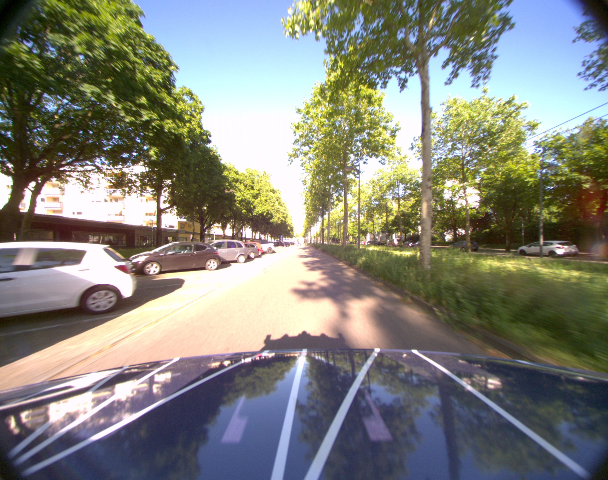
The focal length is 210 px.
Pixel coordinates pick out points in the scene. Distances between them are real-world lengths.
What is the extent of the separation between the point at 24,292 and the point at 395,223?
5856cm

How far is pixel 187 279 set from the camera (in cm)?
922

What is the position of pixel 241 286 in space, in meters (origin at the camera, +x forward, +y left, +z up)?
(8.19, 2.43, -1.69)

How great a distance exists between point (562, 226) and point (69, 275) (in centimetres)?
4268

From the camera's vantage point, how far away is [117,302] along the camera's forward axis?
180 inches

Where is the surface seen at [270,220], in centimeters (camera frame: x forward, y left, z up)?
(4609, 757, 461)

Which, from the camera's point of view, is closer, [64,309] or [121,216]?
[64,309]

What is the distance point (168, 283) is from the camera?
8333mm

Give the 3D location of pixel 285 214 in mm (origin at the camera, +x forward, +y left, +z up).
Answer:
(55825, 5185, 7375)

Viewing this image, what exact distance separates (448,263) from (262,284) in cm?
716

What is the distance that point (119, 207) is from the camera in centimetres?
4680

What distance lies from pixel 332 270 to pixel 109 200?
5837 cm

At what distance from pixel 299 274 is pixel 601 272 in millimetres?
12573

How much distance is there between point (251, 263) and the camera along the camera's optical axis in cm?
1565

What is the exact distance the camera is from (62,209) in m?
47.8

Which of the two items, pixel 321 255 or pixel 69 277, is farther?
pixel 321 255

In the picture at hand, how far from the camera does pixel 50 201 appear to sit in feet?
154

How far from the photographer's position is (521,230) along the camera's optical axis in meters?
31.6

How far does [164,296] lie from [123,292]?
191 centimetres

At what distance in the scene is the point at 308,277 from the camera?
954 cm

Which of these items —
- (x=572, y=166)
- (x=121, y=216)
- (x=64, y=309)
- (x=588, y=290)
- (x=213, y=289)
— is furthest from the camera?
(x=121, y=216)

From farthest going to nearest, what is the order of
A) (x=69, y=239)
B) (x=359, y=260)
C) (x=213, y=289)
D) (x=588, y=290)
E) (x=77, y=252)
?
(x=69, y=239) > (x=359, y=260) > (x=213, y=289) > (x=77, y=252) > (x=588, y=290)

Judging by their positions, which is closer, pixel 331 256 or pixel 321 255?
pixel 331 256
